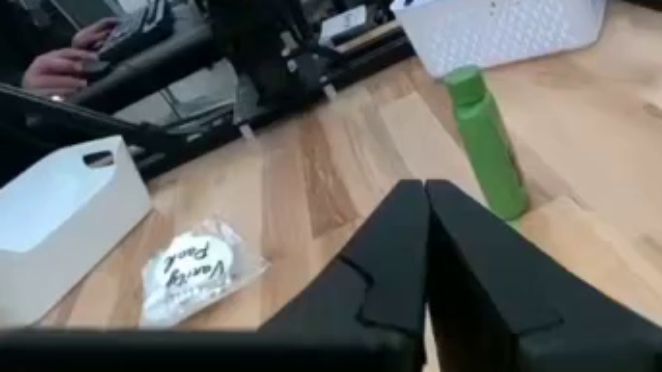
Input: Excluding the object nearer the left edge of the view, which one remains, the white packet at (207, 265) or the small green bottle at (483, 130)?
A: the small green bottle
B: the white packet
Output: A: the small green bottle
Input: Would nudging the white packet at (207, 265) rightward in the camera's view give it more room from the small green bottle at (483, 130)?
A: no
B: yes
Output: A: no
